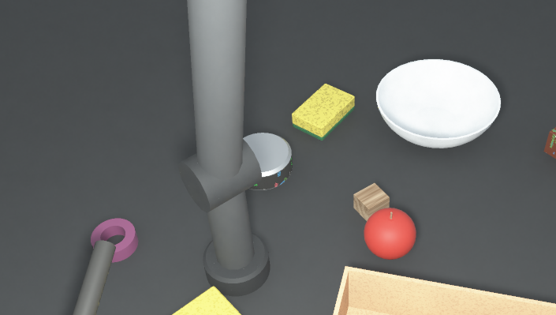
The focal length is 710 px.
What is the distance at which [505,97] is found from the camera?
1.06m

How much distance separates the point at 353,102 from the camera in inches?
41.45

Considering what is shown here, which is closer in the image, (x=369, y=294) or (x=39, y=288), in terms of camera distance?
(x=369, y=294)

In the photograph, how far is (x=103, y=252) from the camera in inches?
28.63

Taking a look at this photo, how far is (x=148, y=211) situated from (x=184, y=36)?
0.39 meters

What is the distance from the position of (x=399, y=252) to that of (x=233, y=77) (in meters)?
0.35

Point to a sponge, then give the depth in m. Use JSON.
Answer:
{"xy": [323, 111], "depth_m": 1.028}

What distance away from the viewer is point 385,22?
121.8cm

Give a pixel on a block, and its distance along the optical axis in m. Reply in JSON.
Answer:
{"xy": [370, 200], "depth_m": 0.901}

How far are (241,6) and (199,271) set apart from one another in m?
0.43

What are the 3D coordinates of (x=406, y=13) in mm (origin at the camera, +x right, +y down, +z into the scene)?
(225, -251, 1232)

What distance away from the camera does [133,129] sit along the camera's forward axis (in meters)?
1.07

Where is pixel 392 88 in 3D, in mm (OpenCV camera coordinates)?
(170, -103, 1045)

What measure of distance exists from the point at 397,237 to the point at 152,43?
1.985ft

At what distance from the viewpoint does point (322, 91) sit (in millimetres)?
1059

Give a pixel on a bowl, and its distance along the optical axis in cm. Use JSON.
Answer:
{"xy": [438, 103], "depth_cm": 105.6}

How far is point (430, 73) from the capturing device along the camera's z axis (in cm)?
106.0

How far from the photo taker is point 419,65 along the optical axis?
1054 millimetres
